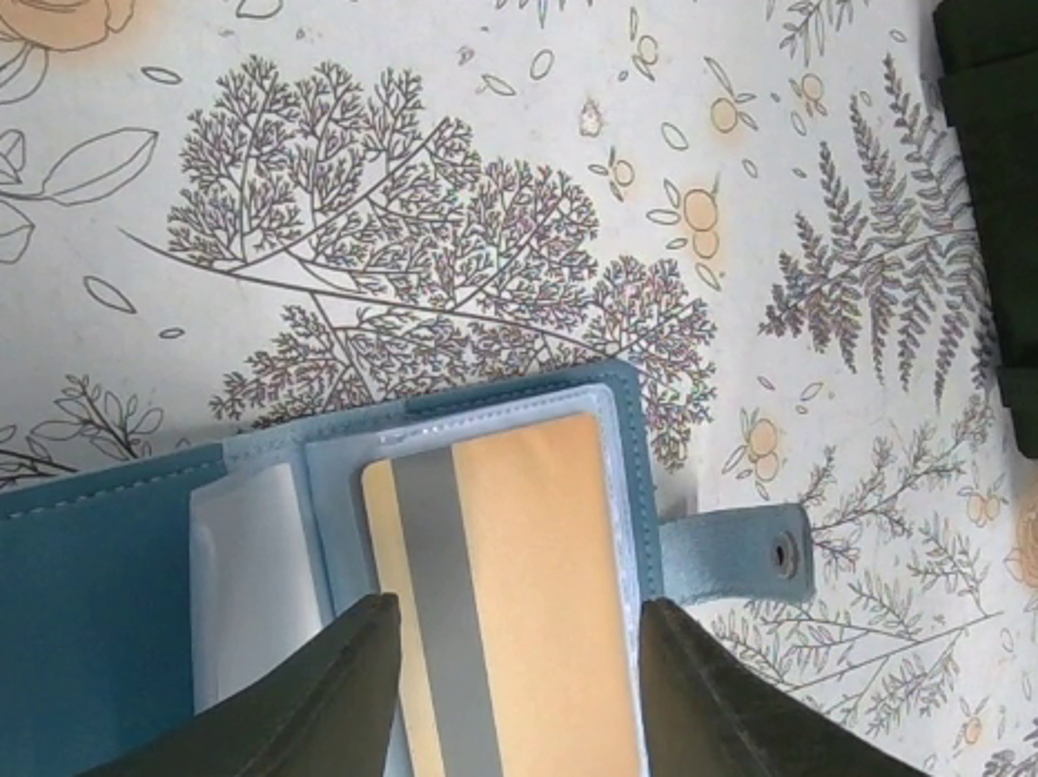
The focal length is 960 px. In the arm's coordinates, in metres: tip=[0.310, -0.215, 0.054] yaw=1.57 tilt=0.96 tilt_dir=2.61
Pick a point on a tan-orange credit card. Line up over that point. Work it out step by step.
Tan-orange credit card: pixel (486, 510)
Spot straight below the gripper: (415, 581)
Gap right in the image ≈ 0.015 m
Gap up in the image ≈ 0.013 m
Image right, in the arm's axes = (cos(yaw), sin(yaw)) = (cos(1.57), sin(1.57)) = (0.001, 1.000)
Image up, in the arm's axes = (-sin(yaw), cos(yaw)) = (-1.000, 0.001)
Move = gap right × image right + gap up × image up = 0.015 × (0.001, 1.000) + 0.013 × (-1.000, 0.001) = (-0.013, 0.015) m
New position = tip + move = (0.310, -0.215) + (-0.013, 0.015) = (0.297, -0.200) m
Length of the move = √((-0.013)² + 0.015²) = 0.01985 m
Lined up before the move (within 0.02 m)? 0.01985 < 0.02, so yes
